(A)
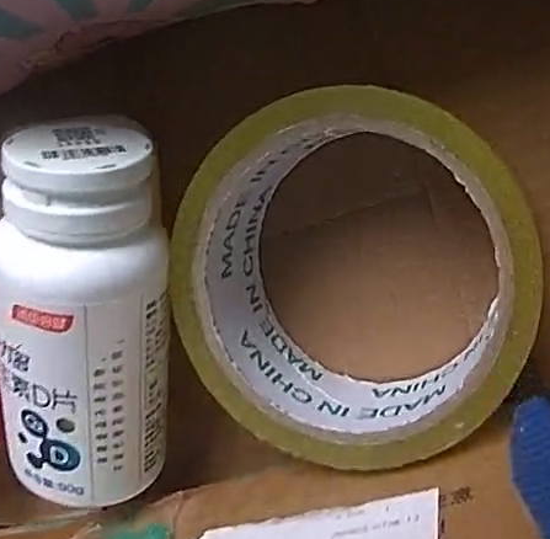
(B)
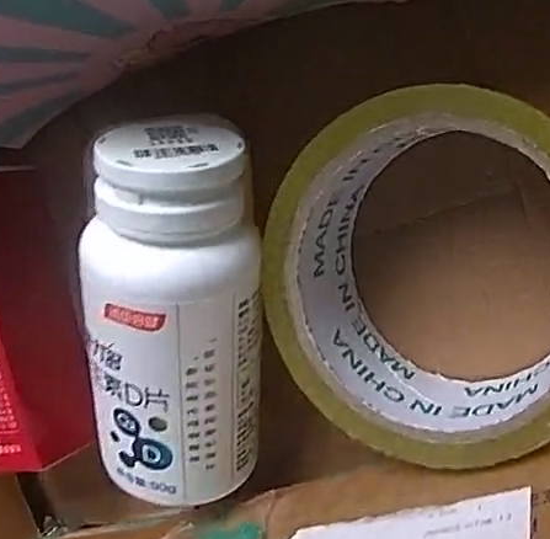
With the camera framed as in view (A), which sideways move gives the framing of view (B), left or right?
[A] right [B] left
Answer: B
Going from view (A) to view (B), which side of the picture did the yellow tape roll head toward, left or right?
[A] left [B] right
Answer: B
